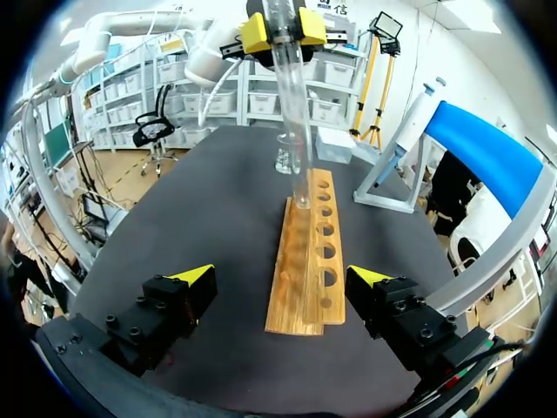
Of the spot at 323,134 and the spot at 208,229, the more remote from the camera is the spot at 323,134.
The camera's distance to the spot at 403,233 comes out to 0.318m.
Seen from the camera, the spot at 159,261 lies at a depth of 0.228m.
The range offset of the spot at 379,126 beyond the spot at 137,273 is 1.827m.
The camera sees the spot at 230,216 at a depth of 0.320m.
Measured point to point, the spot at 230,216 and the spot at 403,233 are 0.348m apart.
